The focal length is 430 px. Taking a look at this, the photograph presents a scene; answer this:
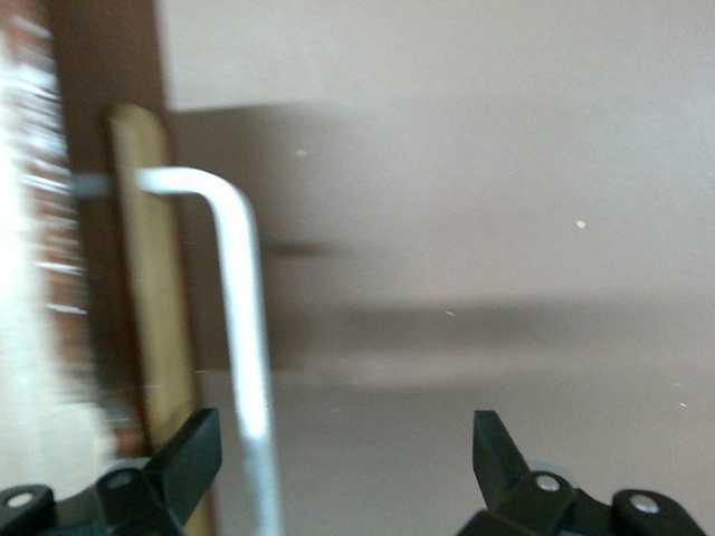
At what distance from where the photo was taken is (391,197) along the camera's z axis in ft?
0.926

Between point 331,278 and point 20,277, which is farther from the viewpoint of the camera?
point 331,278

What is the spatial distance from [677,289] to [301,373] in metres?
0.259

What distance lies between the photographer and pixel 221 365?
30.0cm

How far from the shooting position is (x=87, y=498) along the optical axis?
0.349 ft

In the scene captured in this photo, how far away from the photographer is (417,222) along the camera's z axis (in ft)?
0.932

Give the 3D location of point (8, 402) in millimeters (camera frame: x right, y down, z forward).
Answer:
(-150, 55, 183)

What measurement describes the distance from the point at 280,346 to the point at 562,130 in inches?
9.16

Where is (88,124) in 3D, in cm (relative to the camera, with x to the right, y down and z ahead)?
(-7.9, -4.3, 12.4)

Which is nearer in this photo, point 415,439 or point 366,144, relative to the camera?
point 366,144

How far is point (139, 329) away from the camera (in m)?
0.136

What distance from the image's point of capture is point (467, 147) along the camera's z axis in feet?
0.907

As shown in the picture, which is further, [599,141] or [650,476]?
[650,476]

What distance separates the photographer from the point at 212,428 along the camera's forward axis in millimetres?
146

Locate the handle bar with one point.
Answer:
(247,334)

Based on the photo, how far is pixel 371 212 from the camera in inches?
11.18

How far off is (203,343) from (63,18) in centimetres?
21.6

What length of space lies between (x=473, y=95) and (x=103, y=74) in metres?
0.211
